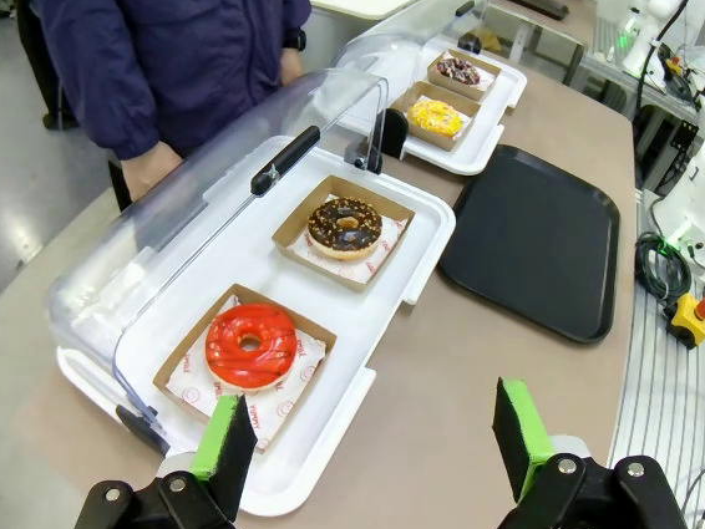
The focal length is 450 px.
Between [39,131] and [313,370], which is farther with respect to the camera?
[39,131]

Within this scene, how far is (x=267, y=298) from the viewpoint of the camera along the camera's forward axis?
18.81 inches

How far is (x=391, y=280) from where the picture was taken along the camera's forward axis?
1.796 feet

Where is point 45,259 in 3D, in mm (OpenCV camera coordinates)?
(-921, -23, 1134)

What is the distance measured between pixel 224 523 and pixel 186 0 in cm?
58.4

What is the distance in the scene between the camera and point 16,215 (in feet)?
5.221

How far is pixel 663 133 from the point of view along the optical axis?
1536mm

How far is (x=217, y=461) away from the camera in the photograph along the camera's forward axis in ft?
0.342

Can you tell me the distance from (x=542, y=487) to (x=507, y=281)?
1.699ft

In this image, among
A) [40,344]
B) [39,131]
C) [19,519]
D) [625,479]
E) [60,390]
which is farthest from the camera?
[39,131]

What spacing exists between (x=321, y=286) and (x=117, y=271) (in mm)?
241

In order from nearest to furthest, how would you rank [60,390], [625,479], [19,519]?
[625,479] → [60,390] → [19,519]

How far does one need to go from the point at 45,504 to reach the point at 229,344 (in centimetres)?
71.2

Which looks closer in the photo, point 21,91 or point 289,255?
point 289,255

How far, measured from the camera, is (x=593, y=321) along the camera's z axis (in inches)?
21.65

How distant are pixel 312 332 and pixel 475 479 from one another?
9.11 inches

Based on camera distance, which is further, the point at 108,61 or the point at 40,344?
the point at 40,344

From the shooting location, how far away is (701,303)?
2.196 feet

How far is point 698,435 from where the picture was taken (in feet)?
1.898

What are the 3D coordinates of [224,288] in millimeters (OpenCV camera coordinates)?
(-150, 27, 514)

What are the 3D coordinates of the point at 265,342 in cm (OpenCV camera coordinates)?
(-8.6, 7.8, 43.7)

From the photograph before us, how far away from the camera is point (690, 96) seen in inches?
46.66

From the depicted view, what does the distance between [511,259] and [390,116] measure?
27.4cm
